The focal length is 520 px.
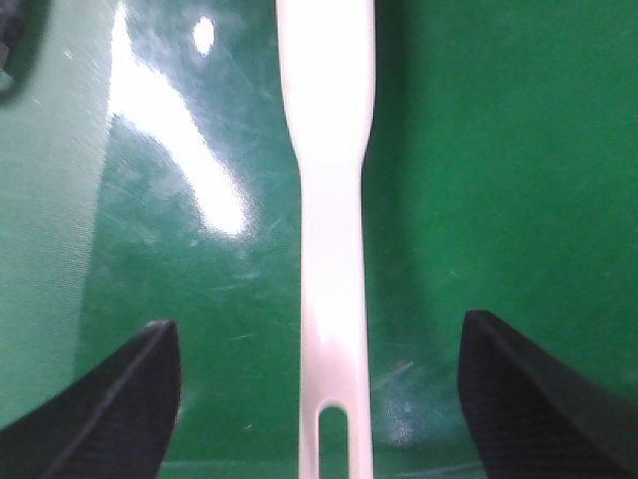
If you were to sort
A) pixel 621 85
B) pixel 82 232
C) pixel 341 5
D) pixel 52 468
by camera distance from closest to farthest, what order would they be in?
pixel 52 468 < pixel 341 5 < pixel 621 85 < pixel 82 232

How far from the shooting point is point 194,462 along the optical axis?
0.897 ft

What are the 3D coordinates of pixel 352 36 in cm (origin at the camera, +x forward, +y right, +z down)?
(19.5, 1.3, -7.6)

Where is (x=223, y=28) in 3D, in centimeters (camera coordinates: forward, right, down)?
(25.6, -4.7, -10.5)

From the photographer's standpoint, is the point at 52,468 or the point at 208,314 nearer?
the point at 52,468

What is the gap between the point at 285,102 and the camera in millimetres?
204

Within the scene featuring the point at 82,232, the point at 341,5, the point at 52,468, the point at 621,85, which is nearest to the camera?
the point at 52,468

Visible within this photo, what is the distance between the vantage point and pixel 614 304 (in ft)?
0.83

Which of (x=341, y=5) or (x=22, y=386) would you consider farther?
(x=22, y=386)

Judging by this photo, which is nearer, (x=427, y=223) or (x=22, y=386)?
(x=427, y=223)

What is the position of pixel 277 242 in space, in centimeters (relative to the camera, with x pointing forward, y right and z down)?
(26.1, -2.1, 0.1)

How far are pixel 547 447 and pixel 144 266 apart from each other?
0.22m

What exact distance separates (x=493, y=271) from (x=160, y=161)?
173 millimetres

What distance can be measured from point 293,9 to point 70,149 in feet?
0.46

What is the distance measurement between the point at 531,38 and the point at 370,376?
181 millimetres

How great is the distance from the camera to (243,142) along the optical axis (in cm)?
25.8

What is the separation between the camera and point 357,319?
18.5cm

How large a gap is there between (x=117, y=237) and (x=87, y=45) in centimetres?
9.8

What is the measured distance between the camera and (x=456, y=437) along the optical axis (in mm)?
263

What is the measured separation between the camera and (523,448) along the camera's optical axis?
0.10 m

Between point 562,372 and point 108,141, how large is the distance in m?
0.24

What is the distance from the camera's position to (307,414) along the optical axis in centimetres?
18.2

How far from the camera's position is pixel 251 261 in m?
0.26
